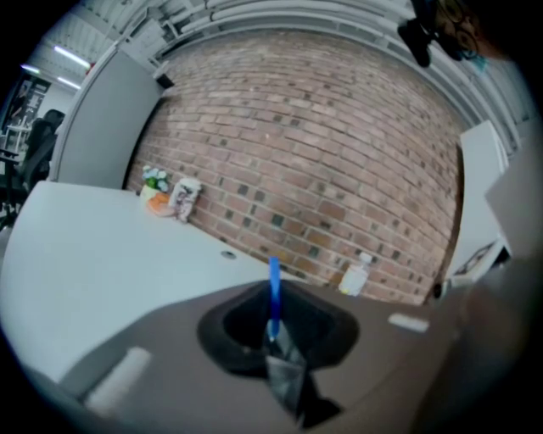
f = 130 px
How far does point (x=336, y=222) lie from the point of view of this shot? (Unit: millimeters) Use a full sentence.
From the lens, point (x=336, y=222) is about 450 mm away.

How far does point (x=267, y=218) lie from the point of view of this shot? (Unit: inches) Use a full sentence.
In this image, the depth of point (x=267, y=218) is roughly 19.3 in.

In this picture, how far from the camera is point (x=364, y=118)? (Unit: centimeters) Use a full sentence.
Looking through the camera, point (x=364, y=118) is about 41.6 cm away.

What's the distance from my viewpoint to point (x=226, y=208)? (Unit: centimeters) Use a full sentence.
The estimated depth of point (x=226, y=208) from the camera is 51.6 cm.

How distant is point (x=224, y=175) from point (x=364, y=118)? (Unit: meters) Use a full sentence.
Point (x=364, y=118) and point (x=224, y=175) sit about 0.684 m from each other.

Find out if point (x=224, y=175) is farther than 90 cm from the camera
nope

